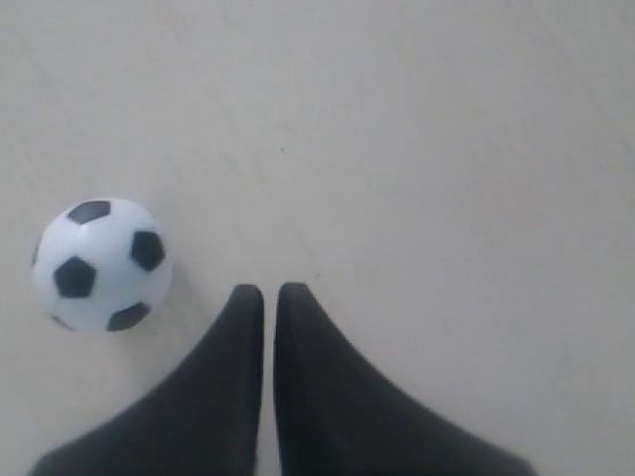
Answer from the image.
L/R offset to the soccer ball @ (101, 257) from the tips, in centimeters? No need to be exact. left by 4 centimeters
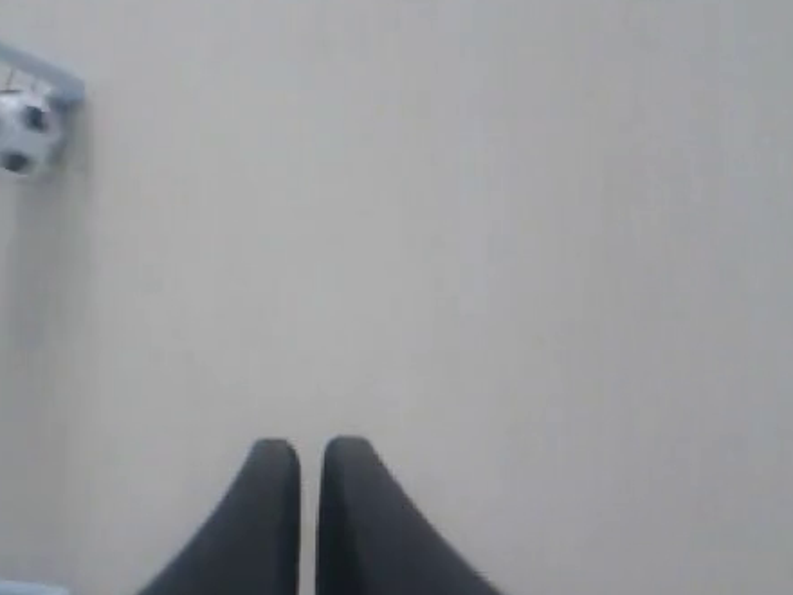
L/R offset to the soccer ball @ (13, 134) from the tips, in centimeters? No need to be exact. left by 12 centimeters
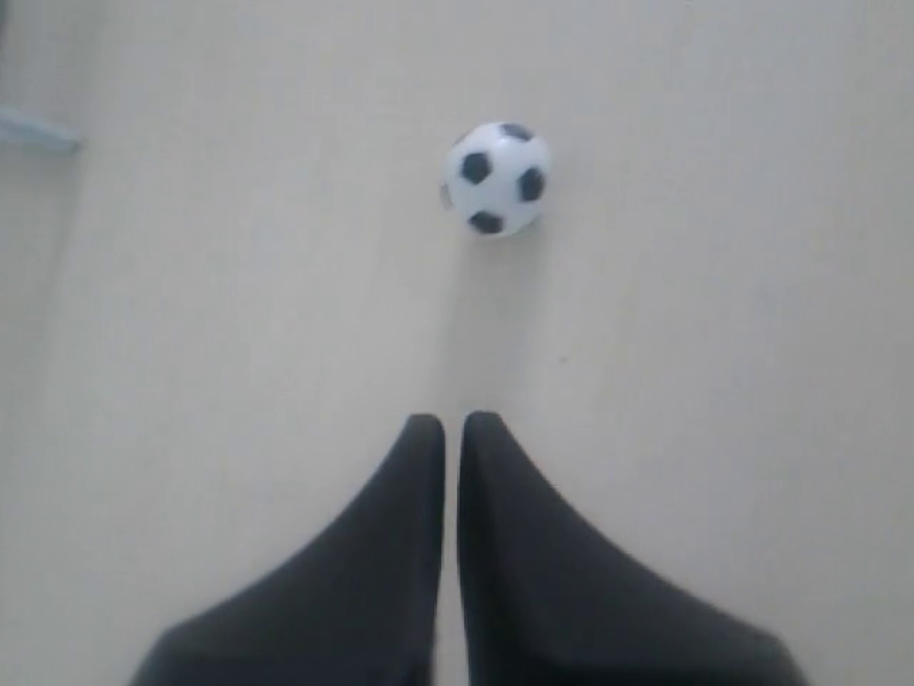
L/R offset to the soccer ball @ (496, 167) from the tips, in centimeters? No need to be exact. right by 1 centimeter
